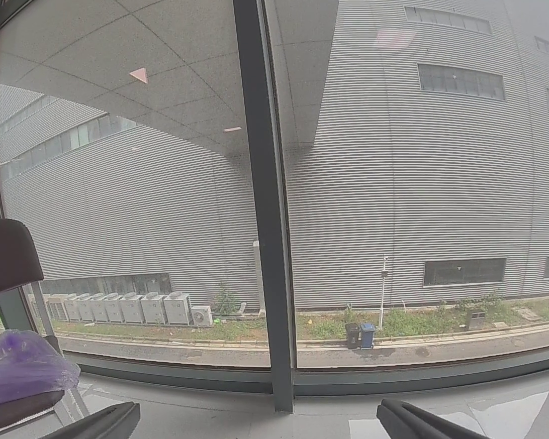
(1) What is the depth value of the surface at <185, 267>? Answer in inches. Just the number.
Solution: 35.4
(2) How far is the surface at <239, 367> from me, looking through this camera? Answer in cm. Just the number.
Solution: 91.4
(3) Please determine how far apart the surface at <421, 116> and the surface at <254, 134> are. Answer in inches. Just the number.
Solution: 20.2
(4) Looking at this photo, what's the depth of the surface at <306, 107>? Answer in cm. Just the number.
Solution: 78.5
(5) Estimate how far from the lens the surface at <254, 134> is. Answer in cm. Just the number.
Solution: 67.2
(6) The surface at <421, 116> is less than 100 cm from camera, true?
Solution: Yes
